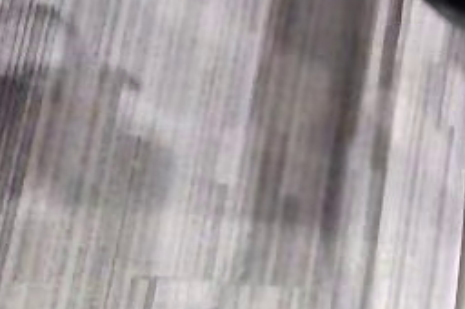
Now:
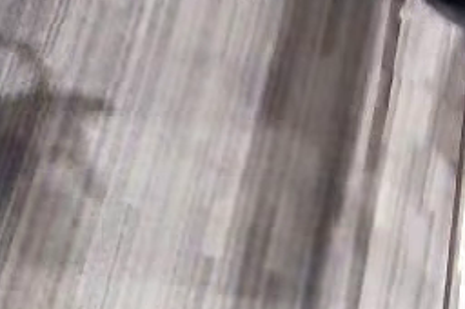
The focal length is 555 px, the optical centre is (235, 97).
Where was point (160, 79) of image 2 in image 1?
[158, 8]
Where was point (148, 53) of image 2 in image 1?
out of view
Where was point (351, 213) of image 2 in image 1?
[367, 132]
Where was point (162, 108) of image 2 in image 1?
[163, 38]
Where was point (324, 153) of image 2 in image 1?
[334, 74]
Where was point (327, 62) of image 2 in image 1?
out of view
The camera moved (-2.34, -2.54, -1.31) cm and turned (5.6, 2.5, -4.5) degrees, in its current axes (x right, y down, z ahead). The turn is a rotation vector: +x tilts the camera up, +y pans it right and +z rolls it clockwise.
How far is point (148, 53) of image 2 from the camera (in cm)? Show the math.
In image 1: out of view, so can't triangulate
Estimated depth ≈ 66.2 cm
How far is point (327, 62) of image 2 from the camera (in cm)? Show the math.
In image 1: out of view, so can't triangulate
Estimated depth ≈ 79.8 cm
